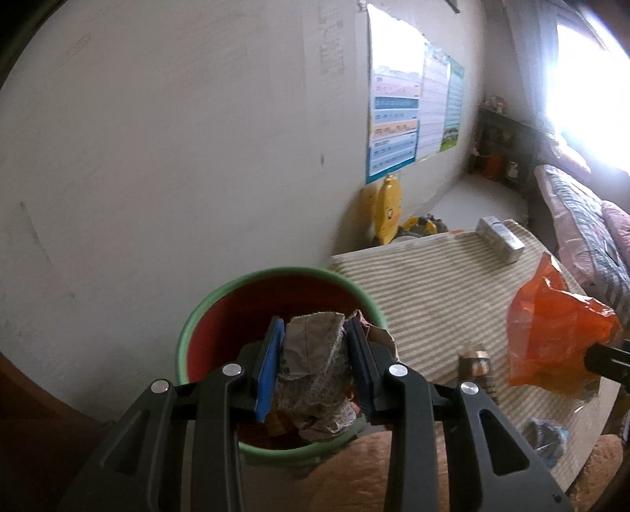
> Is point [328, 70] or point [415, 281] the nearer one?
That's point [415, 281].
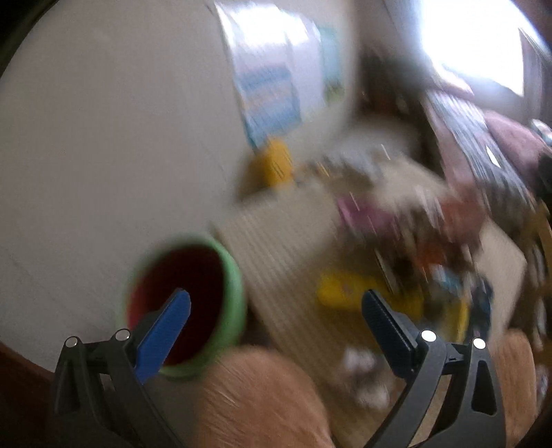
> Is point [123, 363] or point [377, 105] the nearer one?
That's point [123, 363].
